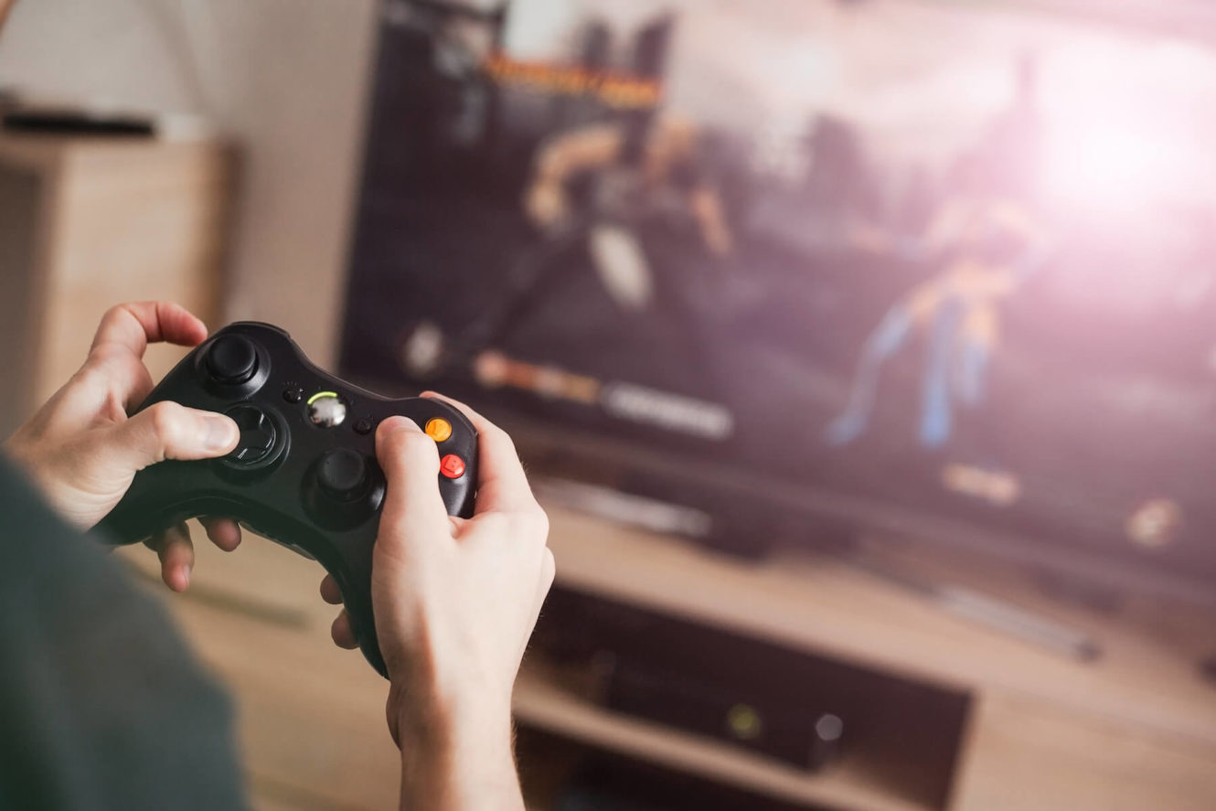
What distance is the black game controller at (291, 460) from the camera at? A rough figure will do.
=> 711 millimetres.
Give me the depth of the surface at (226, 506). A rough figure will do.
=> 707 millimetres.
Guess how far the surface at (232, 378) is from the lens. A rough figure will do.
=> 726 millimetres.
